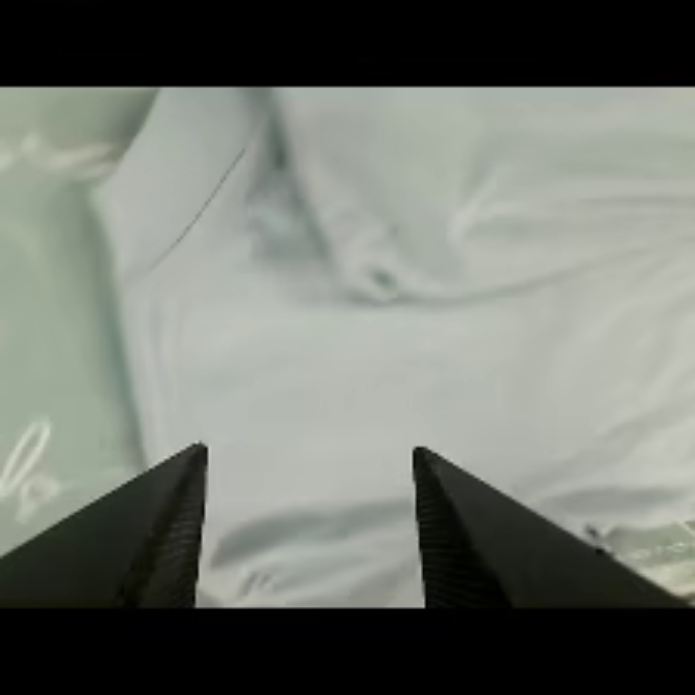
What is the true 3D distance from the surface at x=476, y=364 to the surface at x=147, y=113?
Options: 8.1 cm | 4.0 cm | 33.0 cm | 16.3 cm
=> 16.3 cm
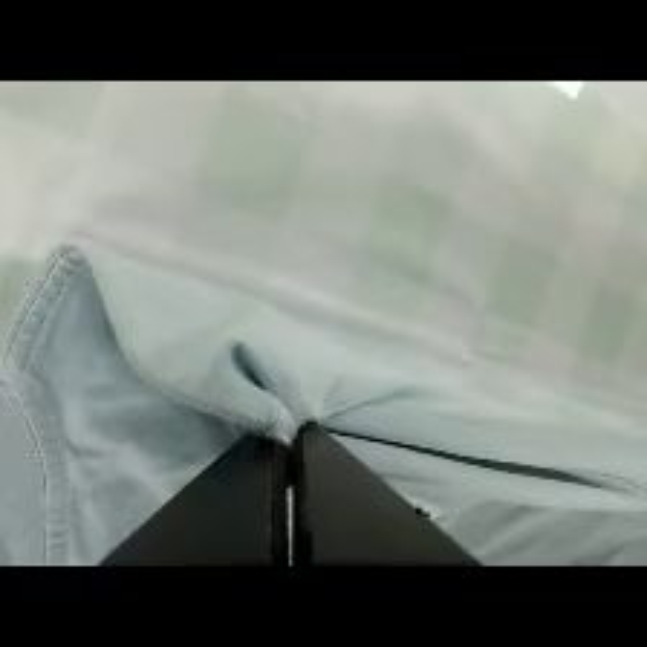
What is the true 3D distance from the surface at x=506, y=336 to the surface at x=469, y=177?
Options: 2.8 cm | 8.1 cm | 13.8 cm | 4.8 cm
=> 8.1 cm
